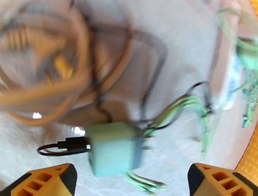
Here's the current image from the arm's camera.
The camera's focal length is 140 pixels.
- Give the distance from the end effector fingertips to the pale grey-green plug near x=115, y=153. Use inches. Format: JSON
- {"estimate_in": 0.7}
